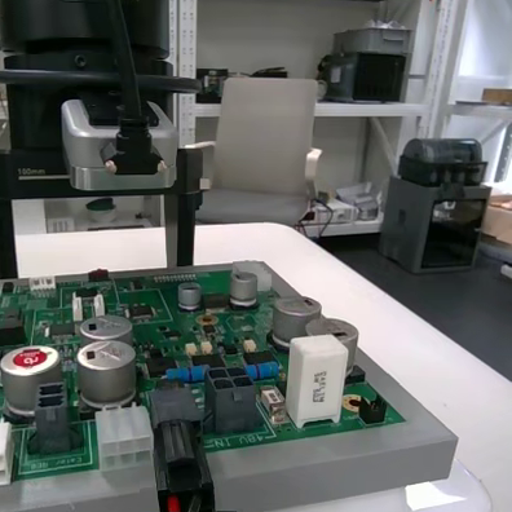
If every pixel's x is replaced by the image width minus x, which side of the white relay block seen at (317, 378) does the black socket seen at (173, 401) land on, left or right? Right
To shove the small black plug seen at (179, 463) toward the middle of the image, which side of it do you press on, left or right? Left
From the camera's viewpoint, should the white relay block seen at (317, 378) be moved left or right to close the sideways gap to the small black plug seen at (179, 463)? Left
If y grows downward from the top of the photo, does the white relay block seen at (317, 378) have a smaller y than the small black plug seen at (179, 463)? Yes
